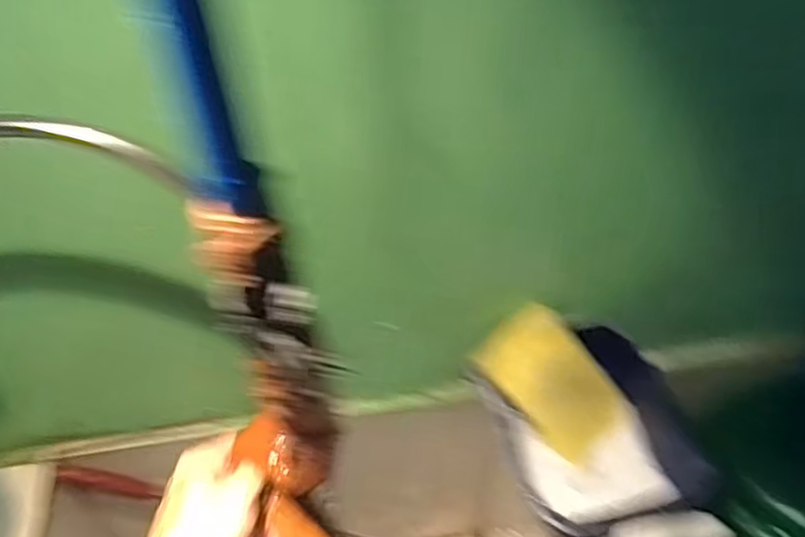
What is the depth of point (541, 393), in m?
0.681
